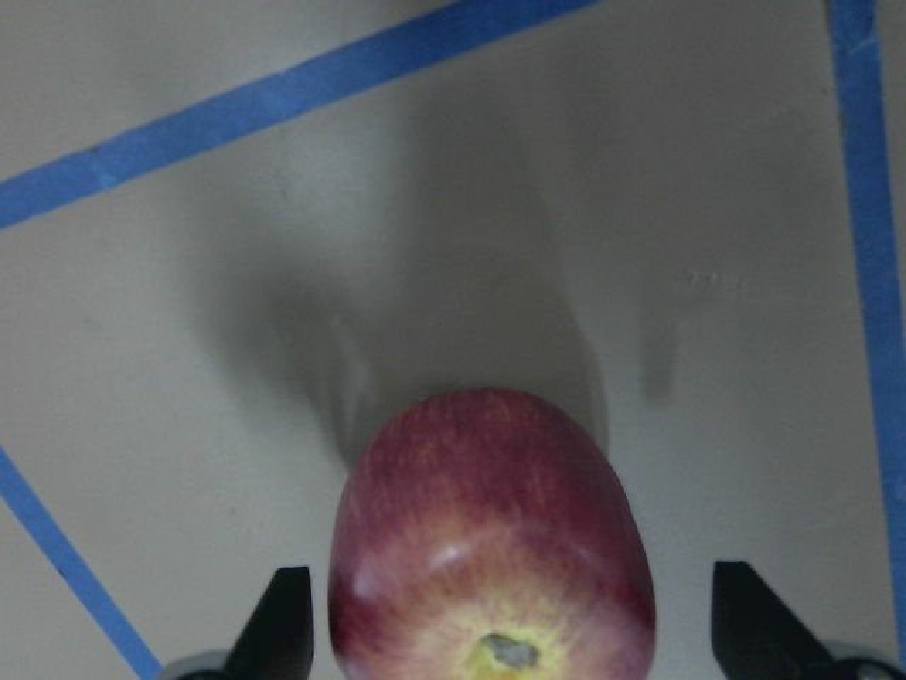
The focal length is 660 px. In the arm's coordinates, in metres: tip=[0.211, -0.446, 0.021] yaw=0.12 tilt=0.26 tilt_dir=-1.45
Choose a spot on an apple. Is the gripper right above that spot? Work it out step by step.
Apple: at (489, 560)
Where the gripper would land: (500, 504)
Offset right in the picture: about -0.005 m
Offset up in the picture: about 0.030 m, ignoring height (the point only appears below the landing spot because of the viewpoint)
Picture right, in the arm's axes = (cos(yaw), sin(yaw)) = (cos(0.12), sin(0.12)) = (0.993, 0.120)
Picture up, in the arm's axes = (-sin(yaw), cos(yaw)) = (-0.120, 0.993)
Move = offset right * picture right + offset up * picture up = -0.005 * (0.993, 0.120) + 0.030 * (-0.120, 0.993) = (-0.009, 0.029) m
Goal = tip + move = (0.211, -0.446) + (-0.009, 0.029) = (0.202, -0.417) m
Length of the move = sqrt((-0.009)^2 + 0.029^2) = 0.030 m
Lined up (within 0.02 m)? 0.030 >= 0.02, so no
